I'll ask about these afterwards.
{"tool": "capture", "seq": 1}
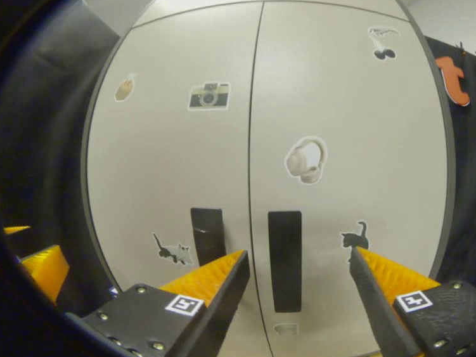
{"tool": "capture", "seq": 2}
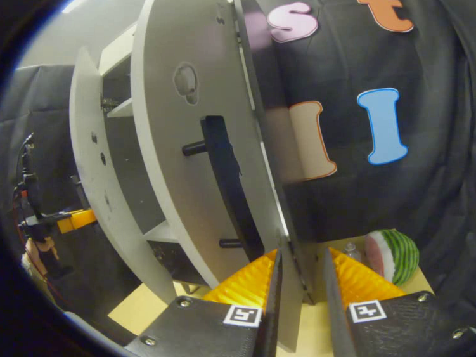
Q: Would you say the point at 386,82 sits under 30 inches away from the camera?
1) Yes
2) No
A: 1
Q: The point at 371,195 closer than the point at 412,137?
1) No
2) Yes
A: 1
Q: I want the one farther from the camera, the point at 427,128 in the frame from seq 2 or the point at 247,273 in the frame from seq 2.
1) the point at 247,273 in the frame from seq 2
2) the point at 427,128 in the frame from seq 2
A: 2
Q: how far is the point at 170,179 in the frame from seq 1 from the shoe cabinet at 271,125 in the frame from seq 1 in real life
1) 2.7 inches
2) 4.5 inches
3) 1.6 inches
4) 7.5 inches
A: 2
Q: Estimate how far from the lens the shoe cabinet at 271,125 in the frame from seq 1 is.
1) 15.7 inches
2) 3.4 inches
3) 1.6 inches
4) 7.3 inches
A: 4
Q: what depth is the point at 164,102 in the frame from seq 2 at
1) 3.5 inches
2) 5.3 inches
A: 2
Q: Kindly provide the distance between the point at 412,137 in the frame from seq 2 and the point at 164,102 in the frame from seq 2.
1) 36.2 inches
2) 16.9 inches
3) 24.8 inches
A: 3
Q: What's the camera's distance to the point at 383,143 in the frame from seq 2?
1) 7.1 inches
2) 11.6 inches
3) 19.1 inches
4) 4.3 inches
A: 3
